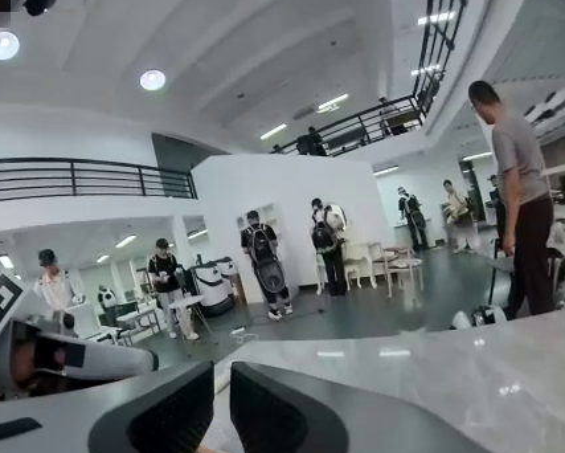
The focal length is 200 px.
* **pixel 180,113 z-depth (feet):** 17.1
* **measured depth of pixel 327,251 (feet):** 10.2
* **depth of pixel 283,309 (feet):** 9.6
